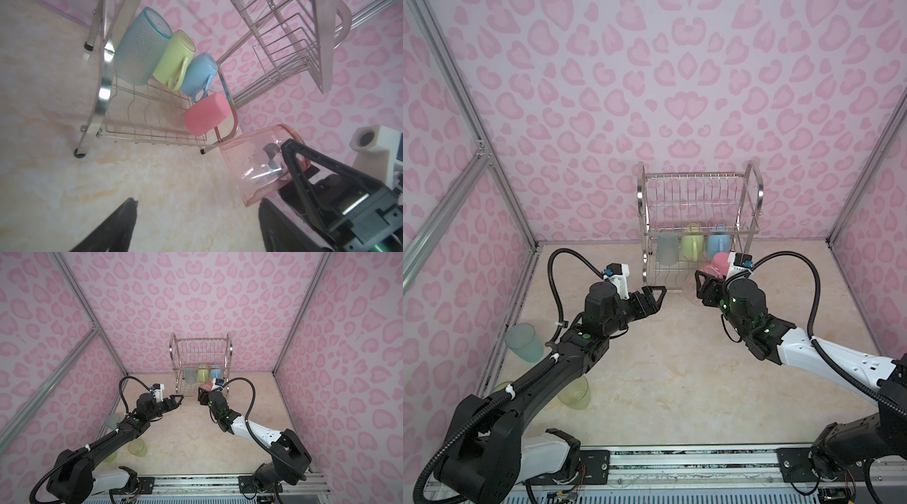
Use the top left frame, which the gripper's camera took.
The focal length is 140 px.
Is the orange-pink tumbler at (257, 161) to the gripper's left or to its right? I'd say right.
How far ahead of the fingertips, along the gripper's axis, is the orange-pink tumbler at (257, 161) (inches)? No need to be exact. About 3 in, forward only.
